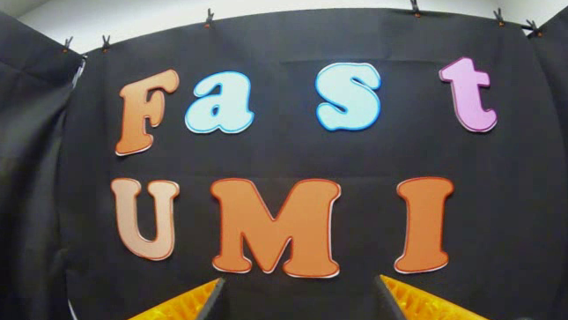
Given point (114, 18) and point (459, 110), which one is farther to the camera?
point (114, 18)

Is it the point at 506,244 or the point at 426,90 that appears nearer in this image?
the point at 506,244

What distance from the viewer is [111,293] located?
2.741ft

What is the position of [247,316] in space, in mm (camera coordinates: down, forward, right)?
(542, 750, -117)

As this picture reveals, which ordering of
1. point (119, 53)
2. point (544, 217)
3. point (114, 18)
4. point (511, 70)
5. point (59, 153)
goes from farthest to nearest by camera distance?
point (114, 18), point (119, 53), point (59, 153), point (511, 70), point (544, 217)

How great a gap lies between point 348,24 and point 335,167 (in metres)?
0.657

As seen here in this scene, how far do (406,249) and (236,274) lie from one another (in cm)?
50.4

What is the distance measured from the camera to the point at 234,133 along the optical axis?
0.923 m

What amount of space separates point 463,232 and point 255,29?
111.8cm

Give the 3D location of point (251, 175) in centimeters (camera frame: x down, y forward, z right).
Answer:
(5.5, 87.1, -9.9)

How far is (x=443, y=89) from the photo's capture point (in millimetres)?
846

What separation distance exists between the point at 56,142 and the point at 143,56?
591 mm

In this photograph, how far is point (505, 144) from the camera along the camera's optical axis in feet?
2.477

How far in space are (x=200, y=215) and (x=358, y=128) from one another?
581 mm

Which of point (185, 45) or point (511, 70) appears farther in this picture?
point (185, 45)

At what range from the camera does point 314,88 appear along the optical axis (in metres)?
0.920

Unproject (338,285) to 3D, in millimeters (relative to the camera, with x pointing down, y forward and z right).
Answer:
(406, 737, 150)

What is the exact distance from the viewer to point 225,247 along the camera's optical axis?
0.821 metres

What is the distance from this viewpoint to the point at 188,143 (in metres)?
0.946

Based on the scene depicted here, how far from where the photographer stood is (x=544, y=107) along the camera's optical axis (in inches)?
29.68

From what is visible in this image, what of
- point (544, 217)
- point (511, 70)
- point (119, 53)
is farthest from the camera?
point (119, 53)

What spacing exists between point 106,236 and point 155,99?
0.636 meters

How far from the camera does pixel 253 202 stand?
0.842 m
